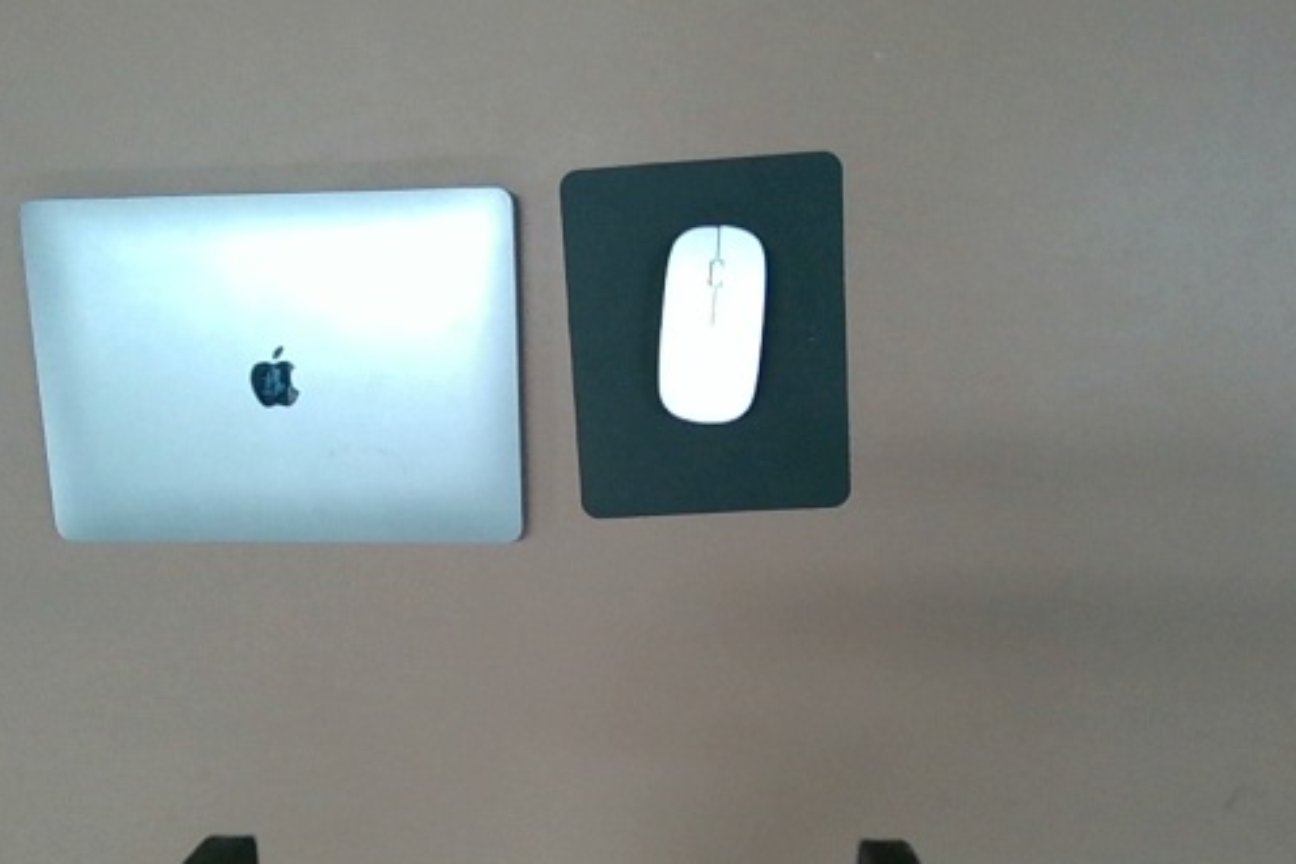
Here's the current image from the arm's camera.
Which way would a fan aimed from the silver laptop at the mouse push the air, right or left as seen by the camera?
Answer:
right
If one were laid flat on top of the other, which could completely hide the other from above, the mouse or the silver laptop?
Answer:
the silver laptop
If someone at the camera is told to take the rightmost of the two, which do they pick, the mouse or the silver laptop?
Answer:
the mouse
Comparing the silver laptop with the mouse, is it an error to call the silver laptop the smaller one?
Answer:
yes
